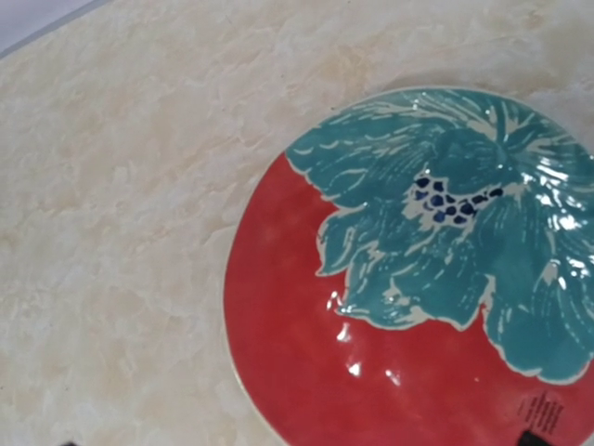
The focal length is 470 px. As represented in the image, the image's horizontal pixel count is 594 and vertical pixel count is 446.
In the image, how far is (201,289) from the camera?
29.3 centimetres

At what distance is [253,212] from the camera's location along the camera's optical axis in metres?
0.27

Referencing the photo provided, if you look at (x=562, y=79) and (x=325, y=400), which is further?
(x=562, y=79)

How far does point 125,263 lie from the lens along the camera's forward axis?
0.32 metres

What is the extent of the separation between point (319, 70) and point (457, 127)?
0.358ft

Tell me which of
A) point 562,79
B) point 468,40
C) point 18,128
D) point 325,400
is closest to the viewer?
point 325,400

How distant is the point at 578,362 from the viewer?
0.638 ft

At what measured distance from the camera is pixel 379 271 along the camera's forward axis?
24.7cm

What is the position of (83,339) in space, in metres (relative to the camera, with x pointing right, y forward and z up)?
(-0.147, 0.313, -0.082)

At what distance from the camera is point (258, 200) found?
0.27 meters

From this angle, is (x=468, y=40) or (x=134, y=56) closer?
(x=468, y=40)

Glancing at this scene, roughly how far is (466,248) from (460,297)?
0.03 meters

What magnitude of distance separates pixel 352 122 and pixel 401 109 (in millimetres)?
29

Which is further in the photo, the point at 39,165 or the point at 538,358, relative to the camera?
the point at 39,165

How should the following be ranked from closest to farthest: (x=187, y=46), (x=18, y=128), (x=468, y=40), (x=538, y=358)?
(x=538, y=358) → (x=468, y=40) → (x=187, y=46) → (x=18, y=128)

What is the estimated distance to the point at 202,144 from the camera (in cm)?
32.7

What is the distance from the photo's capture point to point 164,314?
0.973 ft

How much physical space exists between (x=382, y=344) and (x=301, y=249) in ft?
0.22

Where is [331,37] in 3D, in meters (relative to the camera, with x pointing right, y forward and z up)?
(0.028, 0.318, 0.130)

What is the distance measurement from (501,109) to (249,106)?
16.7cm

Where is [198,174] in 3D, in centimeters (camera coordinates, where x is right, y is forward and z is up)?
(-6.5, 32.0, 3.4)

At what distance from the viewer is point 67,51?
1.388 feet

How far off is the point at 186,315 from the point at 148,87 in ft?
0.62
